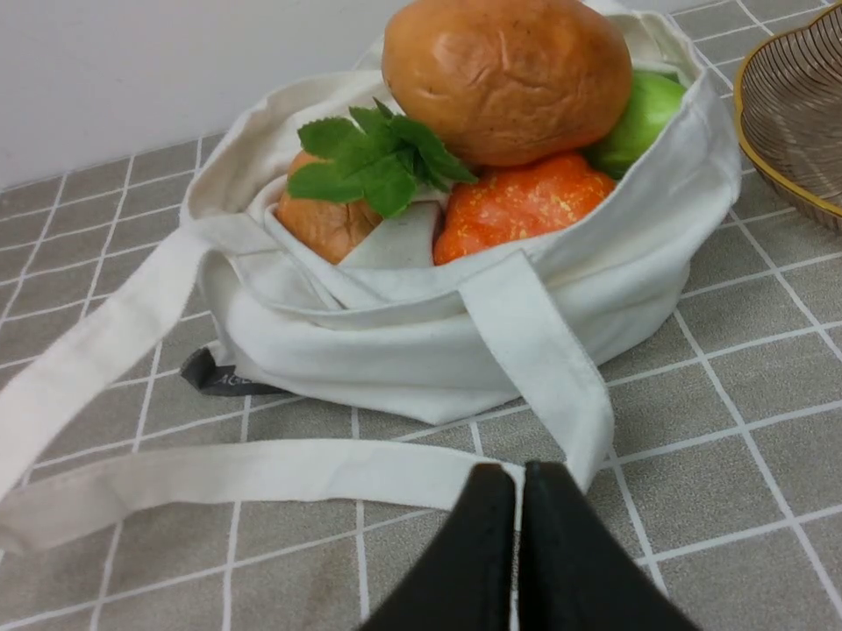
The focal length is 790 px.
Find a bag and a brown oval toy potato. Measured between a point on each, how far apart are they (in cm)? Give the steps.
Bag: pixel (397, 336), depth ~ 26.4 cm
Brown oval toy potato: pixel (507, 71), depth ~ 27.3 cm
Offset across the image ~ 9.8 cm
Depth offset = 27.3 - 26.4 = 0.9 cm
Straight-line distance = sqrt(offset across the image**2 + depth offset**2) = sqrt(9.8**2 + 0.9**2) = 9.8 cm
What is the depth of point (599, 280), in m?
0.278
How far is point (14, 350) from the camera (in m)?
0.393
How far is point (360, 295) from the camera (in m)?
0.283
